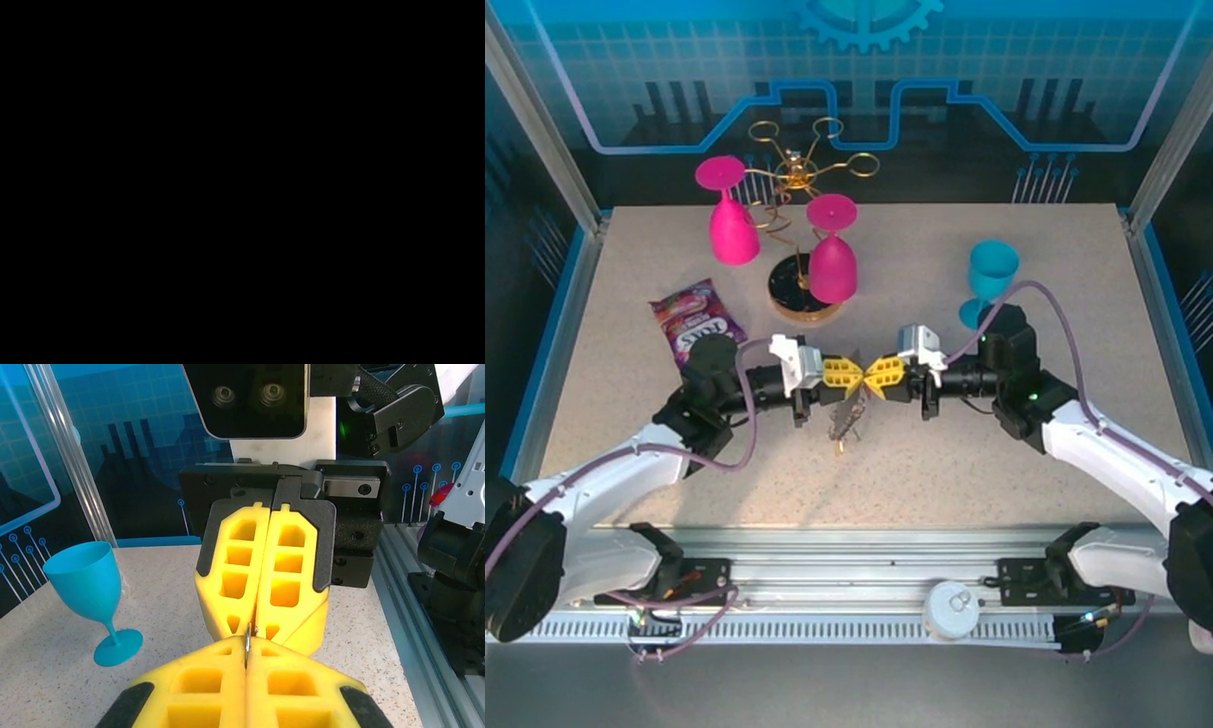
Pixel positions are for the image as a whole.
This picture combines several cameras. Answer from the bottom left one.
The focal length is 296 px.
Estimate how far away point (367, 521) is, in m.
0.145
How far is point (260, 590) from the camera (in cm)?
10.6
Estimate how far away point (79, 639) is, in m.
0.490
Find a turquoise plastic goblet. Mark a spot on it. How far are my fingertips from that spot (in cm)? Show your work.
Where the fingertips would meet: at (246, 654), depth ≈ 9.3 cm
Turquoise plastic goblet: at (92, 592), depth ≈ 37.0 cm
Forward = object depth − fingertip depth = 37.0 − 9.3 = 27.7 cm
Right of the fingertips ≈ -19.1 cm
Down from the fingertips ≈ 2.5 cm
Distance = √(forward² + right² + down²) = √(27.7² + (-19.1)² + 2.5²) = 33.7 cm
